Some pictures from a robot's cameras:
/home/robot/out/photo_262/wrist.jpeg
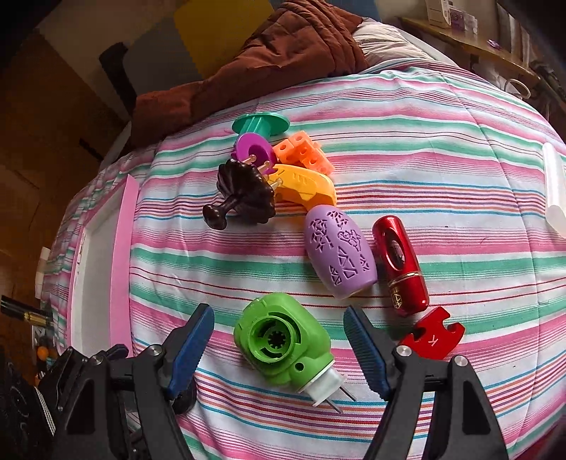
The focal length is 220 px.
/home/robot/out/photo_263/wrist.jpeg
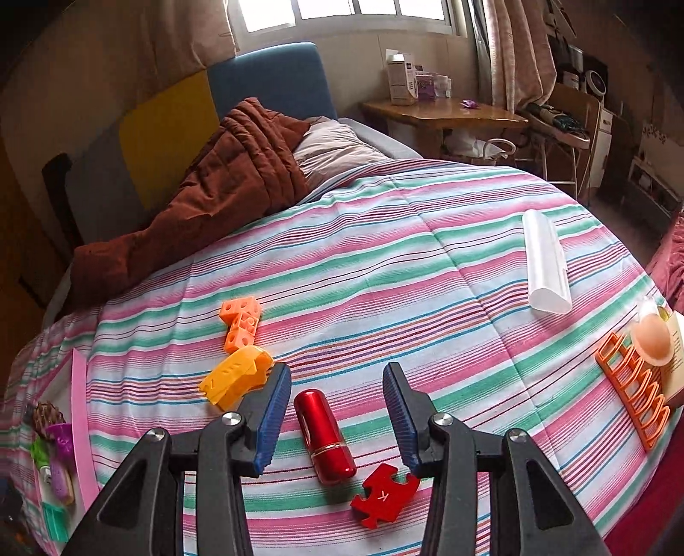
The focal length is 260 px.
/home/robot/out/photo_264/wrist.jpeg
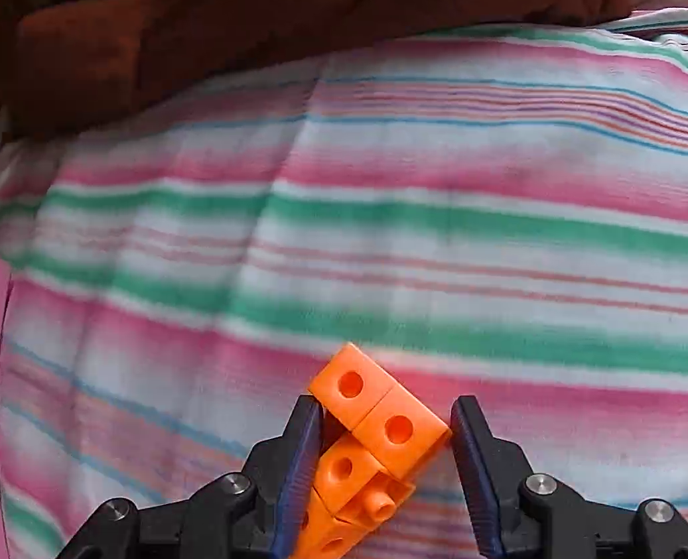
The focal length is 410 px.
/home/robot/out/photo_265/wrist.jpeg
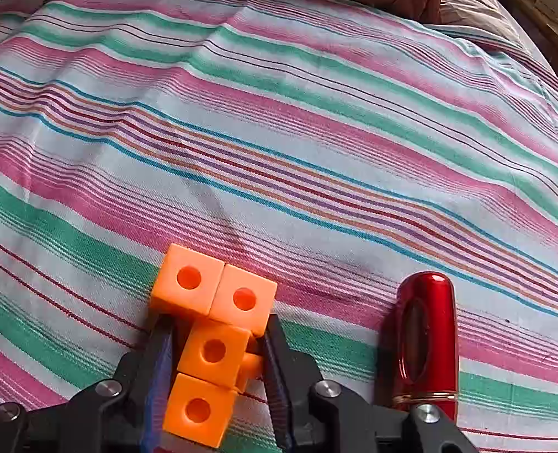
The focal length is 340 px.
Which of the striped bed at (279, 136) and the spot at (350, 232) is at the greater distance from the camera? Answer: The striped bed at (279, 136) sits farther back.
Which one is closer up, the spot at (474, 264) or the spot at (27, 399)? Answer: The spot at (27, 399) is closest.
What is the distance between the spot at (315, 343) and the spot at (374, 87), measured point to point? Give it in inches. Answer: I get 6.6 inches.
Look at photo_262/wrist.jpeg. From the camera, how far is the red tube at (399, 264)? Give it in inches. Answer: It's roughly 4.9 inches from the lens.
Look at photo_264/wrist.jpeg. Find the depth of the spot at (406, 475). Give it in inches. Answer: Looks like 3.8 inches.
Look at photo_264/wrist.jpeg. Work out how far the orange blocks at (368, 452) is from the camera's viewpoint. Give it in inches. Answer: Its depth is about 3.9 inches.
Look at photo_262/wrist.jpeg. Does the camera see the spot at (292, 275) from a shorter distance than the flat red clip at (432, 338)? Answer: no
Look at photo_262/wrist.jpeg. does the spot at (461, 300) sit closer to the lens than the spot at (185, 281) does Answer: yes
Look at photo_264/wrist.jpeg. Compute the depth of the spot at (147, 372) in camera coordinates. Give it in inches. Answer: Maybe 6.0 inches.
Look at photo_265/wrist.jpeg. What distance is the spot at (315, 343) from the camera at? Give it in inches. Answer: Looks like 4.8 inches.
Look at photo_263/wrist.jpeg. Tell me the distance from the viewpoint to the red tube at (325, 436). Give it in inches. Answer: It's about 6.1 inches away.
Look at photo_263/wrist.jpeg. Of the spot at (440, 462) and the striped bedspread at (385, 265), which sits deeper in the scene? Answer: the striped bedspread at (385, 265)
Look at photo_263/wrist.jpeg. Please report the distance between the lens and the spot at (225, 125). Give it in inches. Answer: Roughly 17.0 inches.
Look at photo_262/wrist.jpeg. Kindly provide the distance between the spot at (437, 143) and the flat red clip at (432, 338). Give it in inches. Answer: roughly 7.8 inches
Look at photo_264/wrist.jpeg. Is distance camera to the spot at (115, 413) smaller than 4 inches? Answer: no
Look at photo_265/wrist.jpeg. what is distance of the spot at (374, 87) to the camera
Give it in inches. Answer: It's 8.2 inches away.
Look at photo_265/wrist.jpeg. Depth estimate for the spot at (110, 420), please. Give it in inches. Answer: The spot at (110, 420) sits about 2.4 inches away.
